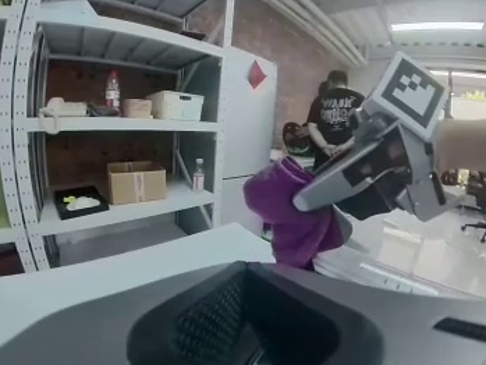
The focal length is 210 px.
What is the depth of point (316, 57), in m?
3.113
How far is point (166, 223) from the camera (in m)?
1.714
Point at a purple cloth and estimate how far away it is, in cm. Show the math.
Location: (302, 236)
Opposite edges: (264, 168), (316, 254)
Size in pixels = sqrt((316 - 264)**2 + (254 - 168)**2) = 100 px
Actual size ~ 11.3 cm
Depth = focal length * actual size / size in pixels = 210 * 11.3 / 100 = 23.7 cm
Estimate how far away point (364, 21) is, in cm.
271.5
